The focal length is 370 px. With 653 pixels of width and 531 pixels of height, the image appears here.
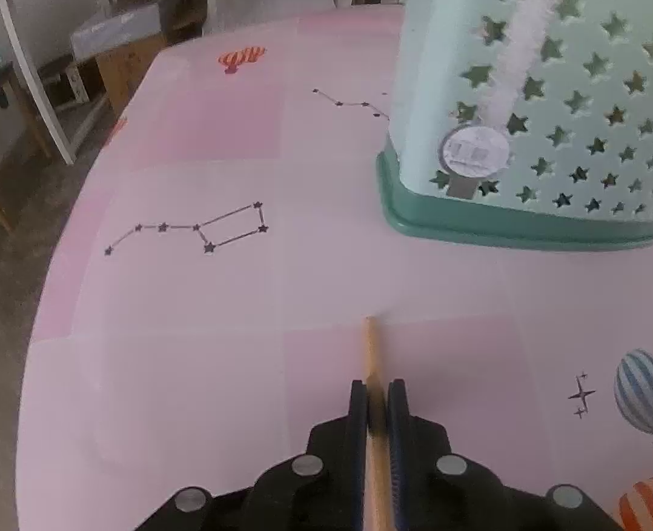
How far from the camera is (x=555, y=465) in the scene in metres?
0.104

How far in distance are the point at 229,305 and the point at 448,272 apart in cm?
9.2

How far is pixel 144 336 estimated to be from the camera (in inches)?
5.48

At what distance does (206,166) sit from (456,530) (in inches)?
7.82

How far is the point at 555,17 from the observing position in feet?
0.247

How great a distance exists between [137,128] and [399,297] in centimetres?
21.5

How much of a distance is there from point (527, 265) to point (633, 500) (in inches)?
4.75

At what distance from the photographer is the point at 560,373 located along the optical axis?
12.6 centimetres

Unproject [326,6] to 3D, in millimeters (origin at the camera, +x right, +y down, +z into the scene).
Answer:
(-29, -910, 1076)

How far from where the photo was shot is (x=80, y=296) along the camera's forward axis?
0.496ft

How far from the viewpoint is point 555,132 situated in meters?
0.110

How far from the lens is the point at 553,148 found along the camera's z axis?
0.379 feet

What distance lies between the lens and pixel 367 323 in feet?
0.456

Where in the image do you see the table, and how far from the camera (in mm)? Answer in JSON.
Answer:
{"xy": [202, 334], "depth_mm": 139}

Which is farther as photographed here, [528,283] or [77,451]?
[528,283]

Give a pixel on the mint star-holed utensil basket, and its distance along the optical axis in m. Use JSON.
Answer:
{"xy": [559, 127], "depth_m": 0.108}

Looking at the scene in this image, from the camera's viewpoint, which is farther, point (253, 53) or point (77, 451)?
point (253, 53)

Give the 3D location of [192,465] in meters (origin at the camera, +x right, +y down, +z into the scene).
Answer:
(-0.049, 0.068, 0.111)

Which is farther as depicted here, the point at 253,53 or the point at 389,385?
the point at 253,53
